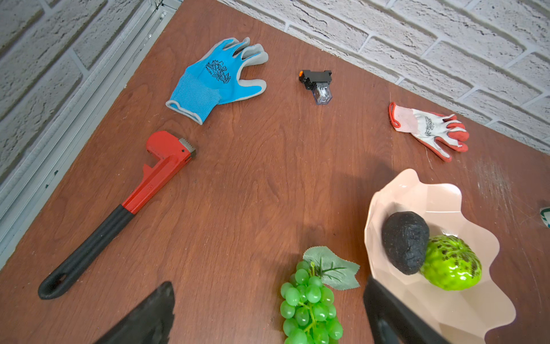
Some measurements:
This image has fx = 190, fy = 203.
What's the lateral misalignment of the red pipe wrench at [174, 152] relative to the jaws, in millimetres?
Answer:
140 mm left
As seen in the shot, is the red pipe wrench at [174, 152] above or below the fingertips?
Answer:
above
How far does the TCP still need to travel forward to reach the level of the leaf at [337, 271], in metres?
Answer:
approximately 0.117 m
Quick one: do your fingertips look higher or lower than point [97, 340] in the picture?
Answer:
higher
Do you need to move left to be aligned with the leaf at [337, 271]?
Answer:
no
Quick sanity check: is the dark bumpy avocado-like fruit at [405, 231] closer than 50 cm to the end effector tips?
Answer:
yes
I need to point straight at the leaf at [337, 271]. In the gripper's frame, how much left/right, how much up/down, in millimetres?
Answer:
90 mm right and 140 mm down
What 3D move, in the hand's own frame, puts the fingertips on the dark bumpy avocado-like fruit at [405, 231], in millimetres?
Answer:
209 mm right, 118 mm down and 168 mm forward
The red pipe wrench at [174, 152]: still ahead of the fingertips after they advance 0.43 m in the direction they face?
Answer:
no
